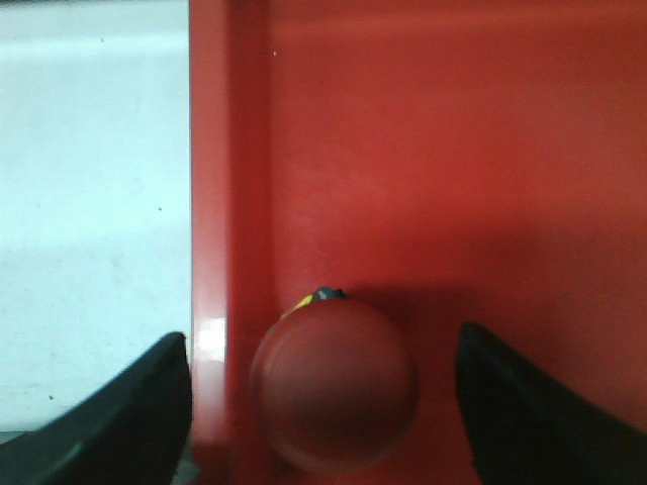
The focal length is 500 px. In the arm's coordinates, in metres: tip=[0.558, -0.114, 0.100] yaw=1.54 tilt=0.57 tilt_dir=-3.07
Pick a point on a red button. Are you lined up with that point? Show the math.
Red button: pixel (334, 389)
Going straight down, the gripper lands at: (333, 367)
Error right in the image ~ 0.001 m
Error up in the image ~ -0.004 m
Image right, in the arm's axes = (cos(yaw), sin(yaw)) = (cos(1.54), sin(1.54)) = (0.031, 1.000)
Image up, in the arm's axes = (-sin(yaw), cos(yaw)) = (-1.000, 0.031)
Move = error right * image right + error up * image up = 0.001 * (0.031, 1.000) + (-0.004) * (-1.000, 0.031) = (0.004, 0.001) m
New position = tip + move = (0.558, -0.114) + (0.004, 0.001) = (0.562, -0.113) m
Length of the move = sqrt(0.004**2 + 0.001**2) = 0.004 m
Lined up (within 0.02 m)? 0.004 < 0.02, so yes
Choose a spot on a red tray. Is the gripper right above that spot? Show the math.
Red tray: pixel (455, 182)
Going straight down, the gripper lands at: (333, 367)
Error right in the image ~ 0.044 m
Error up in the image ~ 0.063 m
Image right, in the arm's axes = (cos(yaw), sin(yaw)) = (cos(1.54), sin(1.54)) = (0.031, 1.000)
Image up, in the arm's axes = (-sin(yaw), cos(yaw)) = (-1.000, 0.031)
Move = error right * image right + error up * image up = 0.044 * (0.031, 1.000) + 0.063 * (-1.000, 0.031) = (-0.062, 0.046) m
New position = tip + move = (0.558, -0.114) + (-0.062, 0.046) = (0.496, -0.068) m
Length of the move = sqrt((-0.062)**2 + 0.046**2) = 0.077 m
Lined up (within 0.02 m)? 0.077 >= 0.02, so no
